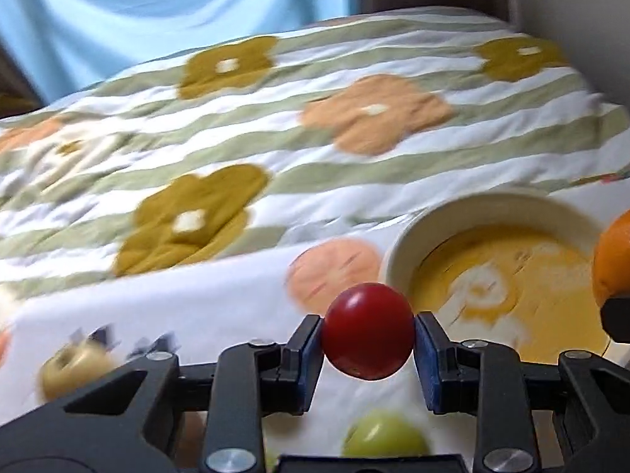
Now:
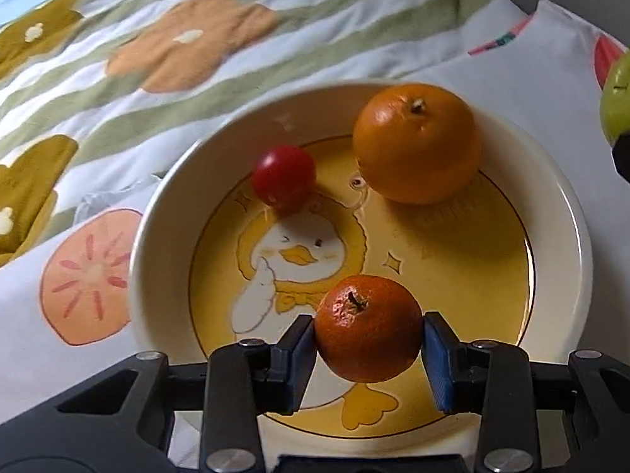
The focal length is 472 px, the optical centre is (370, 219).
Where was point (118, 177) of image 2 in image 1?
[309, 212]
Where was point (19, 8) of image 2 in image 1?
[210, 37]
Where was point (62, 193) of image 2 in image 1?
[258, 212]
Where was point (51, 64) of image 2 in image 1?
[246, 99]
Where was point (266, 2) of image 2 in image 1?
[442, 93]
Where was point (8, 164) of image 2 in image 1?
[203, 175]
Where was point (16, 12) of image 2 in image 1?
[209, 41]
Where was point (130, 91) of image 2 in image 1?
[321, 143]
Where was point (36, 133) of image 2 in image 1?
[232, 156]
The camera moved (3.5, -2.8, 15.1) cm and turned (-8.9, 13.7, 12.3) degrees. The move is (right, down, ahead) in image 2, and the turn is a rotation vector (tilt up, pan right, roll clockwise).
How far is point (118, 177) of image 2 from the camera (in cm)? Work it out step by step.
Match in image 1: (309, 212)
Lens distortion: too large to triangulate
Depth ≈ 50.7 cm
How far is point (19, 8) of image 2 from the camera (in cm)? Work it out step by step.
Match in image 1: (210, 37)
Lens distortion: too large to triangulate
Depth ≈ 100.9 cm
